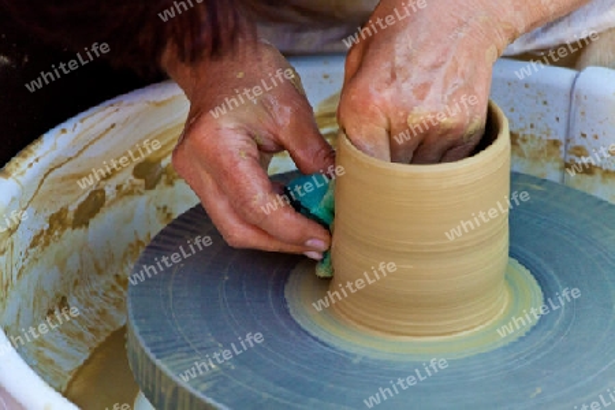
need distance the green sponge seen at column 315, row 208 to the clay cylinder seen at column 422, row 239
(Unit: centimeters)
9.5 cm

open gripper how much for the clay cylinder seen at column 422, row 239? (Unit: centimeters)
11.8 cm

Depth reading at the clay cylinder seen at column 422, row 239? (Unit: centimeters)
81.0 cm

